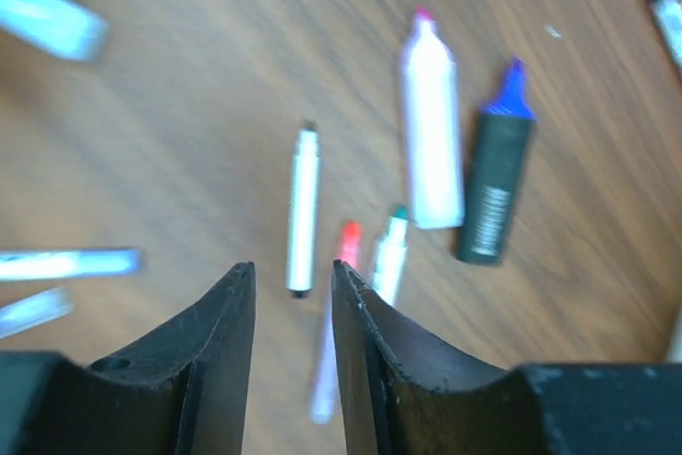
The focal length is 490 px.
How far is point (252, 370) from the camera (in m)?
0.258
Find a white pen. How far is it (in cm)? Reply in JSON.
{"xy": [304, 205], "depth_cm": 24.0}
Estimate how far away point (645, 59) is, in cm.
23.8
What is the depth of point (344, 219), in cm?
24.7
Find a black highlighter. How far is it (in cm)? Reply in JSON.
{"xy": [507, 123], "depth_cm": 22.5}
